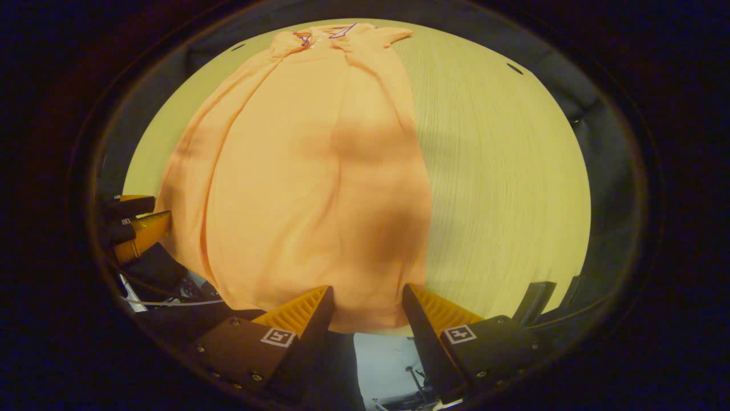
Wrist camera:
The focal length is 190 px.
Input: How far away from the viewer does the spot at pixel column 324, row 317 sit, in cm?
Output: 11 centimeters
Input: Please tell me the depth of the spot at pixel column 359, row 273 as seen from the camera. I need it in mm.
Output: 131 millimeters
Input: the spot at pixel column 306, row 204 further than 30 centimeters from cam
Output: No
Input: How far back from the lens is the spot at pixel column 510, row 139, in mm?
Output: 148 millimeters
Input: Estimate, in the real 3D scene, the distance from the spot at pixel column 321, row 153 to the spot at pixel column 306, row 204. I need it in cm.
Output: 5 centimeters
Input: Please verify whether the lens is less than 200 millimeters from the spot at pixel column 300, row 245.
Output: Yes
